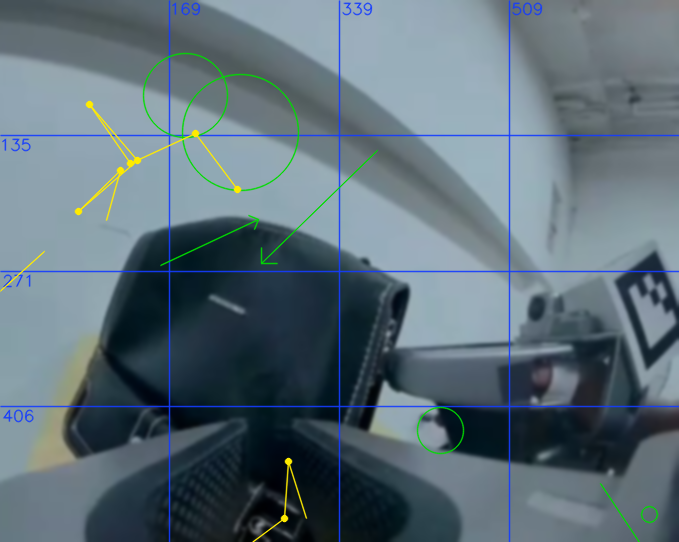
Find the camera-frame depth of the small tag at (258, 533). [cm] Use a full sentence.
The distance between the lens and the small tag at (258, 533) is 12 cm.

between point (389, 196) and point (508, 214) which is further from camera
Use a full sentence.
Of point (389, 196) and point (508, 214), the more remote from the camera is point (508, 214).

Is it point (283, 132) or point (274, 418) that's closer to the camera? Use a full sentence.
Between point (283, 132) and point (274, 418), the one closer to the camera is point (274, 418).

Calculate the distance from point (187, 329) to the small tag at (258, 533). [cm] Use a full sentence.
The 3D distance between point (187, 329) and the small tag at (258, 533) comes to 15 cm.

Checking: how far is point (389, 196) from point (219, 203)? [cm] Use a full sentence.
The real-world distance between point (389, 196) and point (219, 203) is approximately 60 cm.

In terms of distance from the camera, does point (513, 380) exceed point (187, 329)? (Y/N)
N

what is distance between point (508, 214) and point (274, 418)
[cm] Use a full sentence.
Taking depth into account, point (508, 214) and point (274, 418) are 164 cm apart.

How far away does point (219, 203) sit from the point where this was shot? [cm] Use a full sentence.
Relative to the camera, point (219, 203) sits at a depth of 60 cm.

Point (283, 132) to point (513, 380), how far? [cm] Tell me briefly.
Going straight from point (283, 132) to point (513, 380) covers 73 cm.

